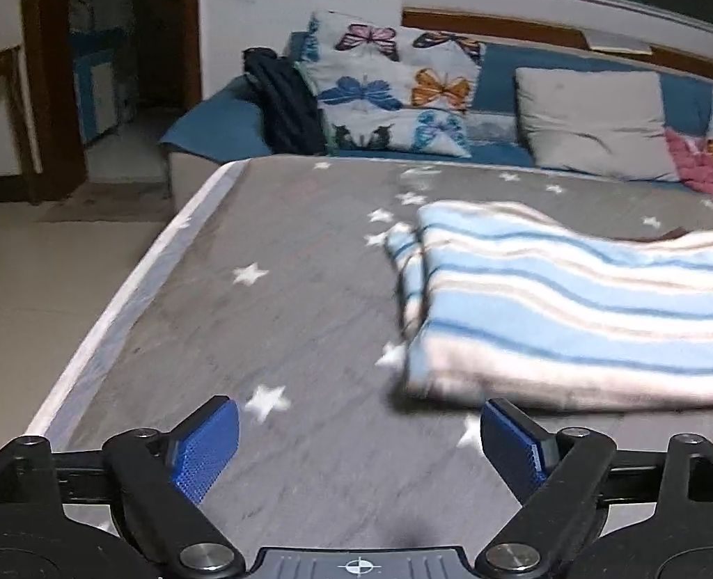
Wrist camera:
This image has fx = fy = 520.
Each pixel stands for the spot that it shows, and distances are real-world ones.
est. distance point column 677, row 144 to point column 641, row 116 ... 20.4 centimetres
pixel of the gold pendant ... not found
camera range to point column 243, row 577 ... 5.9 centimetres
